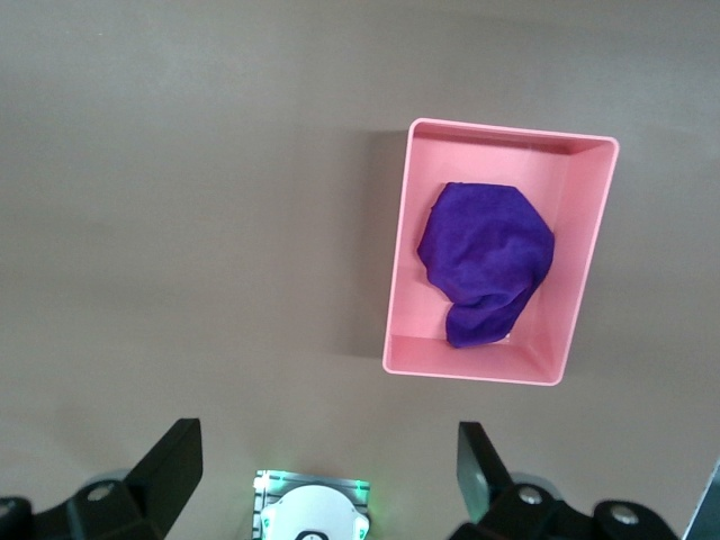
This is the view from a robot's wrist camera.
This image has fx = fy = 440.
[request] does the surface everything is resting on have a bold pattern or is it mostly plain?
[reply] it's mostly plain, with just some soft shading and faint smudges.
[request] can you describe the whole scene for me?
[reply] a pink rectangular bin sits on a plain grey surface with a crumpled purple cloth inside it. black gripper parts poke in along the bottom edge, with a white rounded device lit by greenish light between them.
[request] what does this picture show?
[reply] it's a view from above of a purple cloth lying in a pink bin, with black gripper parts at the bottom of the frame.
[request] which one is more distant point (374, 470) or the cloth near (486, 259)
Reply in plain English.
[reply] Between point (374, 470) and the cloth near (486, 259), the more distant from the lens is point (374, 470).
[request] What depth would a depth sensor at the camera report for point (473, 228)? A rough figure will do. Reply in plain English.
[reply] Relative to the camera, point (473, 228) sits at a depth of 600 millimeters.
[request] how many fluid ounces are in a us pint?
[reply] 16 us fluid ounces
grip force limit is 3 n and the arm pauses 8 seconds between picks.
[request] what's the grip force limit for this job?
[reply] the grip force limit is 3 n.
